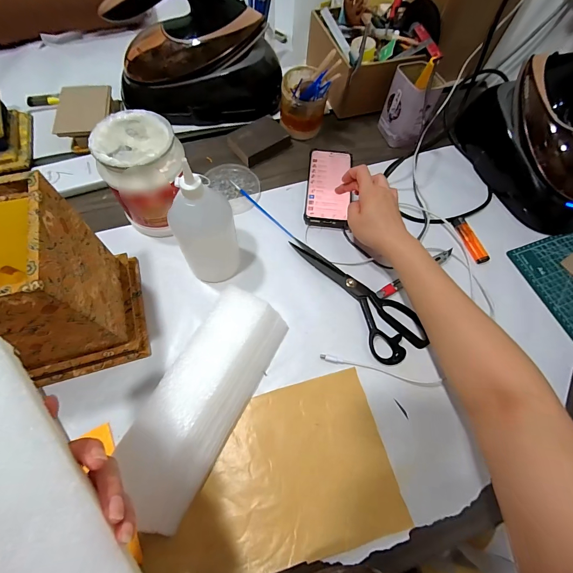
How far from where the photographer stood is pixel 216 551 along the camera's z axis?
0.332m

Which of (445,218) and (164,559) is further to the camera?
(445,218)

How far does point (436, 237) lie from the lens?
0.514 meters

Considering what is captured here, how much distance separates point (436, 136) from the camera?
0.613 metres

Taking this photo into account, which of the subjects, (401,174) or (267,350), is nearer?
(267,350)

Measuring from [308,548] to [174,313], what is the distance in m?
0.332

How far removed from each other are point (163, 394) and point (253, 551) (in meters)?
0.196

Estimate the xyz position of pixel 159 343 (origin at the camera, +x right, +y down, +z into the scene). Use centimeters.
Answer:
(-17.5, 7.9, 42.6)

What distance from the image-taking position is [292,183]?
1.799 feet

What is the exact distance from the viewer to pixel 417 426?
15.59 inches

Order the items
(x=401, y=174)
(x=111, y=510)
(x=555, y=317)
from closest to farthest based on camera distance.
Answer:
(x=111, y=510) → (x=555, y=317) → (x=401, y=174)

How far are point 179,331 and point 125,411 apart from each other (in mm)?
119

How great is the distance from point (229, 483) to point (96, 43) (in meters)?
0.924

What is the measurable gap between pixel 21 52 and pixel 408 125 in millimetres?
817

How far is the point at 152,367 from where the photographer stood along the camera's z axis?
409 mm

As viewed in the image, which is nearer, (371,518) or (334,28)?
(371,518)

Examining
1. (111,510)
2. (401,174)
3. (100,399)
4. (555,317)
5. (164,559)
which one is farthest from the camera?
(401,174)

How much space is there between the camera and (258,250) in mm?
489

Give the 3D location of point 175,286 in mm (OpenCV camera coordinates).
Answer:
(-169, 0, 471)

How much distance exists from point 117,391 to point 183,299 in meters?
0.148

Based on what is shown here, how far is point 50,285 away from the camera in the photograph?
252mm

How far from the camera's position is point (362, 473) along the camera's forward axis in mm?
368

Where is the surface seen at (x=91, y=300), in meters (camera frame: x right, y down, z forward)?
(-0.201, 0.015, 0.318)
